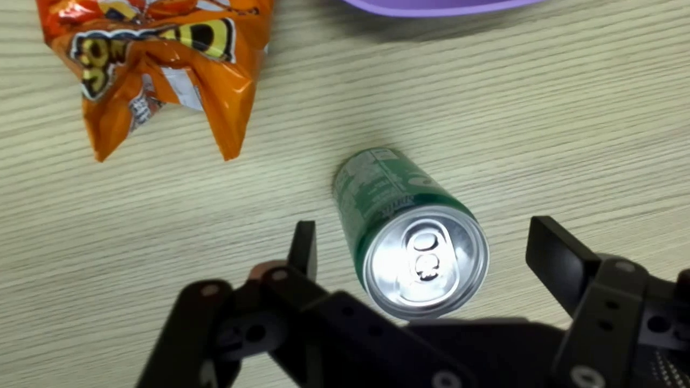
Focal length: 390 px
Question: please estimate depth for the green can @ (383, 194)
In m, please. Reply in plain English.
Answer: The camera is 0.172 m from the green can @ (383, 194).

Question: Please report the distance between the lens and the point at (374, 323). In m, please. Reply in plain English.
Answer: Close to 0.085 m.

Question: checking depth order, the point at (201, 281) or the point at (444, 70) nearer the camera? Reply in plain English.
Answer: The point at (201, 281) is nearer.

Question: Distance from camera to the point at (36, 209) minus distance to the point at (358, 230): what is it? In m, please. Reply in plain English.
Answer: 0.062 m farther.

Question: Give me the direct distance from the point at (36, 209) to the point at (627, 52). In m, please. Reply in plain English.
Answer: It's about 0.377 m.

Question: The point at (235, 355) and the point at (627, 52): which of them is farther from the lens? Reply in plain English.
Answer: The more distant is the point at (627, 52).

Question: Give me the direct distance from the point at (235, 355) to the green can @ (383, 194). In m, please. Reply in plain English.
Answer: Somewhere around 0.092 m.

